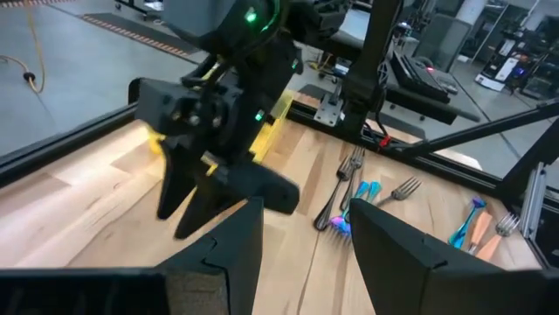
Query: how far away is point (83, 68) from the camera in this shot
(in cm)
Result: 240.2
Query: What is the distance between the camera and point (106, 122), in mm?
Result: 444
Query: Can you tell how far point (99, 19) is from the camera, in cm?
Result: 346.3
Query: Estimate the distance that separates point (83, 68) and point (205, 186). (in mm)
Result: 2834
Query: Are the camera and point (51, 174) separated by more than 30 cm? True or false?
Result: true
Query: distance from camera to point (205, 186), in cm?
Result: 23.6
